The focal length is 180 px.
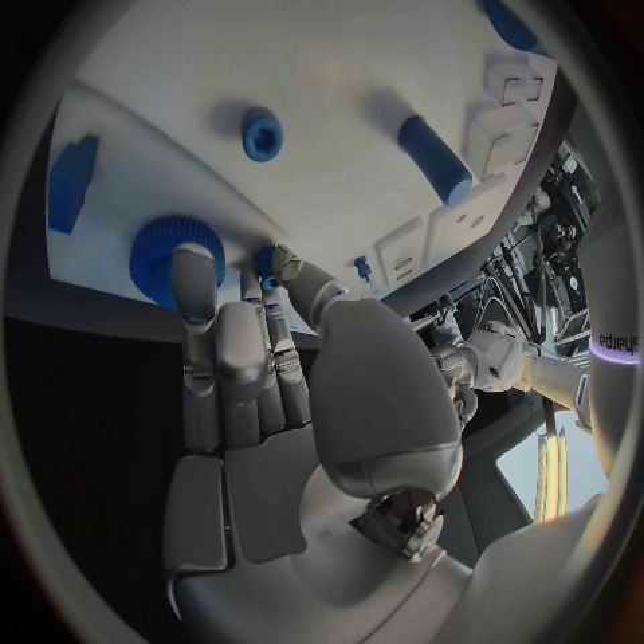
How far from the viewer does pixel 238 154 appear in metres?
0.055

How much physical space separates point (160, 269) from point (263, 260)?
0.063 metres

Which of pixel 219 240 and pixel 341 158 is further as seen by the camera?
pixel 219 240

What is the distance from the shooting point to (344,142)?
0.066 meters

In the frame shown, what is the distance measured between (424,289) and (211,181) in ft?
1.485

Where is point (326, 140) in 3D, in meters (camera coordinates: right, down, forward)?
(0.004, -0.063, 0.063)

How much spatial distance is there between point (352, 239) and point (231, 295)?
11.1cm

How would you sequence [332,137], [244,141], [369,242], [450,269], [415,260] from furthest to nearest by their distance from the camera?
[450,269] → [415,260] → [369,242] → [332,137] → [244,141]

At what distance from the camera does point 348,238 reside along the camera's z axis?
142 millimetres

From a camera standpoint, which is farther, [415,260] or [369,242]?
[415,260]

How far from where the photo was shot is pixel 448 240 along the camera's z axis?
7.91 inches

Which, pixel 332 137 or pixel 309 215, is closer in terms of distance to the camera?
pixel 332 137

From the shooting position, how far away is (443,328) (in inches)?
58.77

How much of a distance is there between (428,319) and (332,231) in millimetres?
1692

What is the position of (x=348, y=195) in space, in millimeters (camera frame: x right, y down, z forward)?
(18, -60, 97)

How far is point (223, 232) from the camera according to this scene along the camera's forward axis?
94 mm

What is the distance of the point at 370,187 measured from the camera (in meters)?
0.095

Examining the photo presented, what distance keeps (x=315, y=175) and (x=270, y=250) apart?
2.02 inches

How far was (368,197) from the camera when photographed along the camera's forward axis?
10.3cm

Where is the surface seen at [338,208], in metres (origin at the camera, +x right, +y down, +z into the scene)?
(0.014, -0.058, 0.106)

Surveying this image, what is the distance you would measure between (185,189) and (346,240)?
11.9 cm

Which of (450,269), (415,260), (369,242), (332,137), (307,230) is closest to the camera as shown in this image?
(332,137)

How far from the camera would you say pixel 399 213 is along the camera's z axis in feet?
0.447
